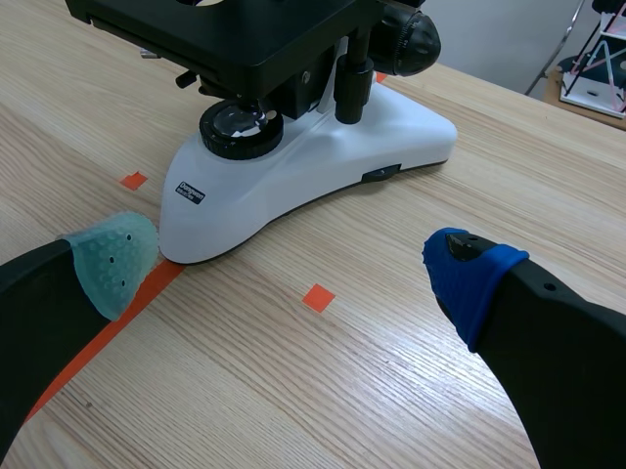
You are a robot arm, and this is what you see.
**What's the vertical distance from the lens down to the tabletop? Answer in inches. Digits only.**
11.0

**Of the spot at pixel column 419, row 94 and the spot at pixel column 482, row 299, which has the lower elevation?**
spot at pixel column 419, row 94

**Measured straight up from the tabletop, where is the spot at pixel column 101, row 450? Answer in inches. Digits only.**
0.0

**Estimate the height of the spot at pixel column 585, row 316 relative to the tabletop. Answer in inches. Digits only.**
8.6

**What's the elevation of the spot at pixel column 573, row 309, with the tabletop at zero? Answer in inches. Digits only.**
8.5

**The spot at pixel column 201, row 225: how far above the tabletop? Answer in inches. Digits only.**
1.8

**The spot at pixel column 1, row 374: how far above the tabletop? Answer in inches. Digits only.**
7.9

